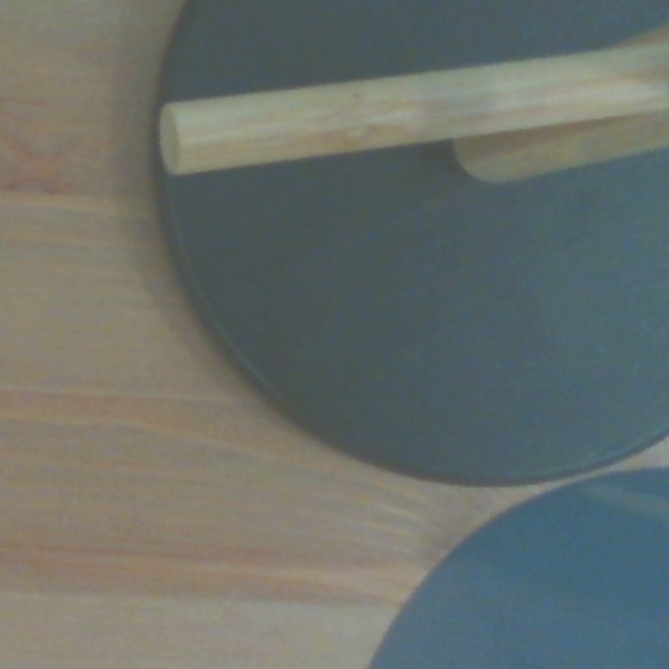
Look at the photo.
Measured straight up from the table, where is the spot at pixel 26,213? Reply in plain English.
Measured up from the table, the spot at pixel 26,213 is at 0 mm.

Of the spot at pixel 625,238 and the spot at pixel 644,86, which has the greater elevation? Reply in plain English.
The one that's higher is the spot at pixel 644,86.

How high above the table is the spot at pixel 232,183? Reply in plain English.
Measured up from the table, the spot at pixel 232,183 is at 15 mm.

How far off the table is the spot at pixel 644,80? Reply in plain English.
Measured up from the table, the spot at pixel 644,80 is at 141 mm.

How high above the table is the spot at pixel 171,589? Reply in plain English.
The spot at pixel 171,589 is 0 mm above the table.

